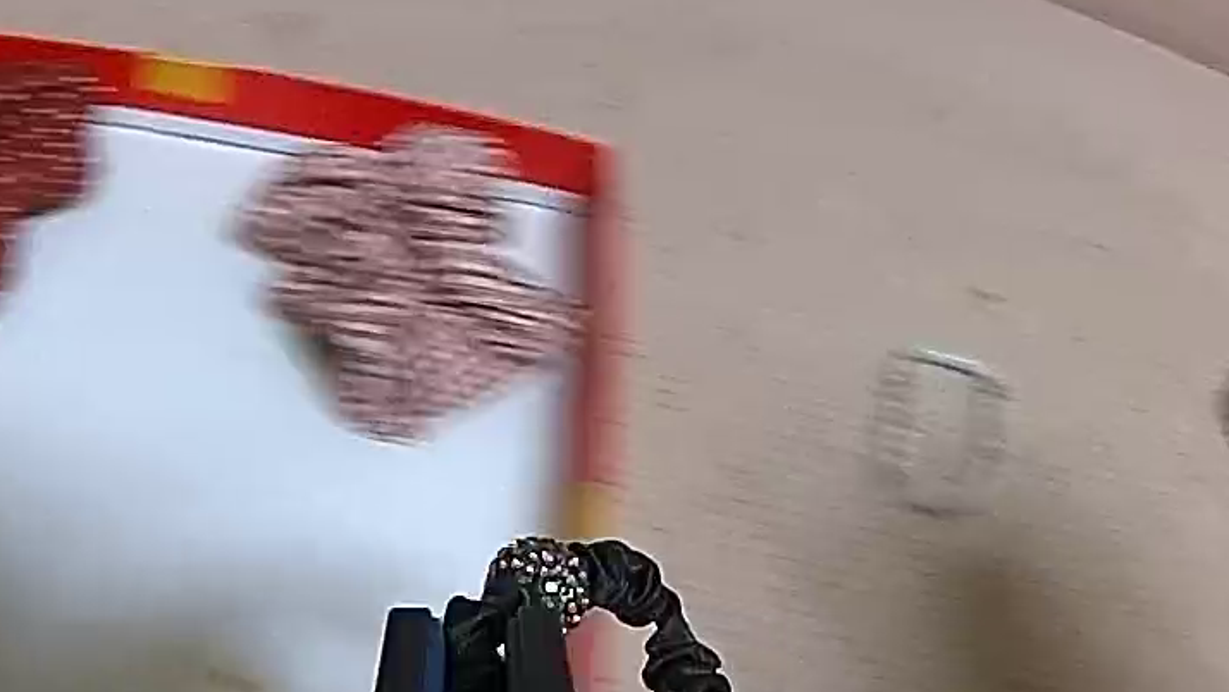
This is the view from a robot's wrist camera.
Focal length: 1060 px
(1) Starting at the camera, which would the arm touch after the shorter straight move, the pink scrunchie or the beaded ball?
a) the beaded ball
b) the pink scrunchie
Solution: a)
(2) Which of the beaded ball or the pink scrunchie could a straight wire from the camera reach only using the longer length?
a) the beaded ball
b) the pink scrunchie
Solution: b)
